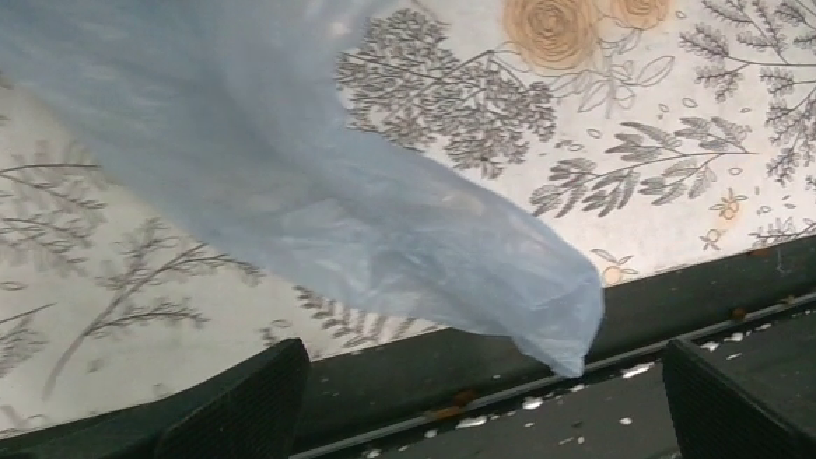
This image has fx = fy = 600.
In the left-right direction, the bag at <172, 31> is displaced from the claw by 4.0 inches to the left.
